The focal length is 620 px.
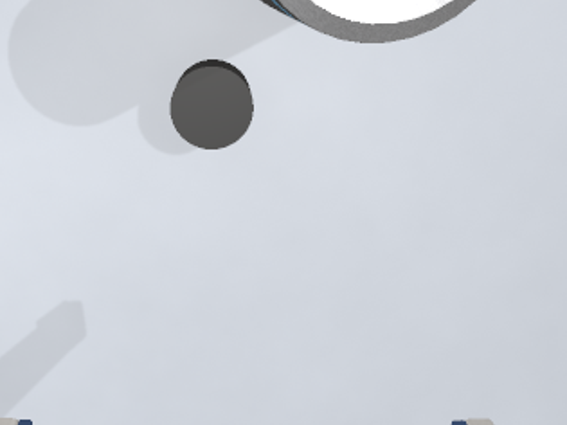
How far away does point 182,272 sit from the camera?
0.29m

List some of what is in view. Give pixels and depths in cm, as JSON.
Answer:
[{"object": "cylinder", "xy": [211, 105], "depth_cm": 23.8}]

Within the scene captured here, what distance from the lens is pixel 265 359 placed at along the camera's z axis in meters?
0.31

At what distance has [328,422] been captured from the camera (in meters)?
0.32

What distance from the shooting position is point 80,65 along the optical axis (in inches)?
9.82

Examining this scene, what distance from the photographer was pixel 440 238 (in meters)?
0.29

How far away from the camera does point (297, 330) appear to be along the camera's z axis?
302 millimetres
